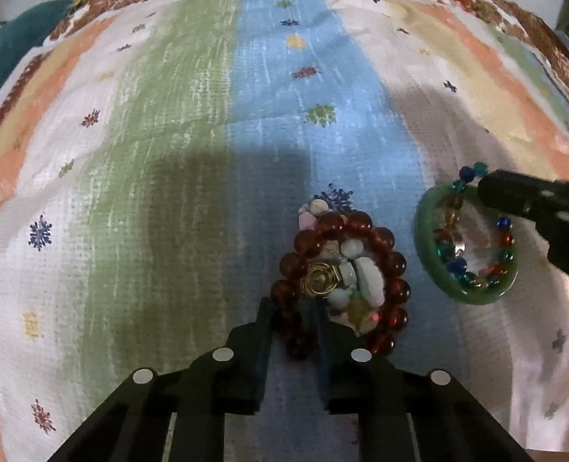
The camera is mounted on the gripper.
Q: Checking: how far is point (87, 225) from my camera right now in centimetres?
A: 12 centimeters.
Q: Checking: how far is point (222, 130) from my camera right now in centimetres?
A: 15 centimeters.
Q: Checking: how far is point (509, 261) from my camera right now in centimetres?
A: 11 centimeters.
